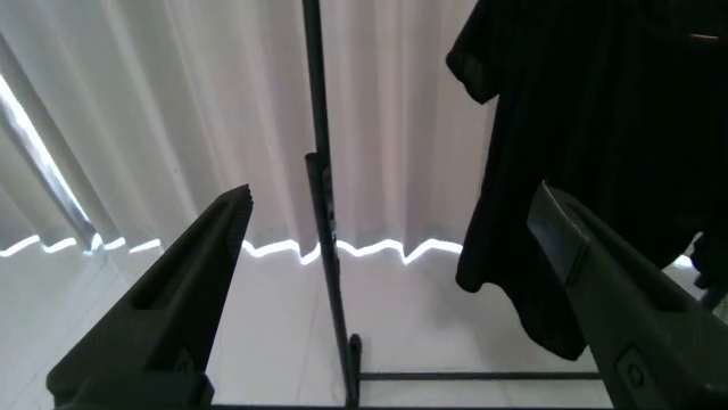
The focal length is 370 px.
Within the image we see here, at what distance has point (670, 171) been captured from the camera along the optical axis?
45.7 centimetres

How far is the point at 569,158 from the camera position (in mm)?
553

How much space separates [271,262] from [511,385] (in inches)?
34.94

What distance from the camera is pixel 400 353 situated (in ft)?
3.610

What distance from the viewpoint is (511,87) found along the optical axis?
22.81 inches

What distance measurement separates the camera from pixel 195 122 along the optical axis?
118.6cm

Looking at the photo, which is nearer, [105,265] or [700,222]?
[700,222]

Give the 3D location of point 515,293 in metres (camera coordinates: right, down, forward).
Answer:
(0.314, 0.175, 0.756)

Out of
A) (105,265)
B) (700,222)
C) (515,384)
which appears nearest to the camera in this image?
(700,222)

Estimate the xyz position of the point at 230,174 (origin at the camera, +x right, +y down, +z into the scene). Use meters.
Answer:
(-0.470, -0.117, 1.307)

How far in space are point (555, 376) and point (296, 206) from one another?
979 mm

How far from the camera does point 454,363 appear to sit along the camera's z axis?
1.071 metres

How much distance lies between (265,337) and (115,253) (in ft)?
2.506

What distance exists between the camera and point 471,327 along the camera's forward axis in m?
1.165

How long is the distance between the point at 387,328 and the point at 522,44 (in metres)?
0.899

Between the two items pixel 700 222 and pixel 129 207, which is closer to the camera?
pixel 700 222

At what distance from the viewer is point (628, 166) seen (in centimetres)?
49.1

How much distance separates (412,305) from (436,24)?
0.850 metres

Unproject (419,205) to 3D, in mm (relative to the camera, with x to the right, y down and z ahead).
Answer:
(212, -8, 1392)

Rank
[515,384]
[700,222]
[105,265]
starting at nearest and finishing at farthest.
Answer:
[700,222]
[515,384]
[105,265]

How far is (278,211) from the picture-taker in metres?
1.422

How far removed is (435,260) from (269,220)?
0.652 meters
